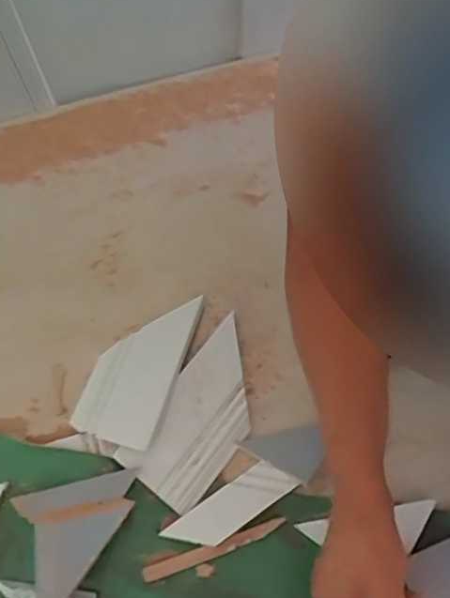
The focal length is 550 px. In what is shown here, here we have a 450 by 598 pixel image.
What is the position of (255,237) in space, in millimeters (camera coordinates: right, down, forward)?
(39, -80, 700)

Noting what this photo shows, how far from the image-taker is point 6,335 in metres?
0.644

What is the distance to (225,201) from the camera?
714 millimetres

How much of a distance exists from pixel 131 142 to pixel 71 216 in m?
0.136

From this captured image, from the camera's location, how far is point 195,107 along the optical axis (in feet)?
2.599

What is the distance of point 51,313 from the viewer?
2.140ft

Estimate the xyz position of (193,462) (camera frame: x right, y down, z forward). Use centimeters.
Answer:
(-3.2, 16.8, 56.8)

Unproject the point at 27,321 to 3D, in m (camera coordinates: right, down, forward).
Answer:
(-0.234, 0.027, 0.649)

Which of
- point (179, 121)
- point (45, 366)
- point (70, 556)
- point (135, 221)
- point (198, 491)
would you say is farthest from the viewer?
point (179, 121)

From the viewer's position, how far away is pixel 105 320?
2.127 ft

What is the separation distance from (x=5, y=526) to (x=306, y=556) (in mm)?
300

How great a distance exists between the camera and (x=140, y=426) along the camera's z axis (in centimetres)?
57.1

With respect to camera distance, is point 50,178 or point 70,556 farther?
point 50,178

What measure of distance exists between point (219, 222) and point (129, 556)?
396mm

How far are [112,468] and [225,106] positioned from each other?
522 mm

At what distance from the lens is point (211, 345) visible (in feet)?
2.038

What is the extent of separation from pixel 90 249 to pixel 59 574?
367 mm

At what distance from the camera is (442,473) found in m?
0.561

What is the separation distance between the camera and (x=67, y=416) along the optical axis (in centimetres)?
60.5

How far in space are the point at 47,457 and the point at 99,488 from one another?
0.213ft

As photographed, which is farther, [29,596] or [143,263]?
[143,263]

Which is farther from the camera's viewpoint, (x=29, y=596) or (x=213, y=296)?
(x=213, y=296)

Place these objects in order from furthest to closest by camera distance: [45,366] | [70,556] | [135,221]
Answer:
[135,221]
[45,366]
[70,556]
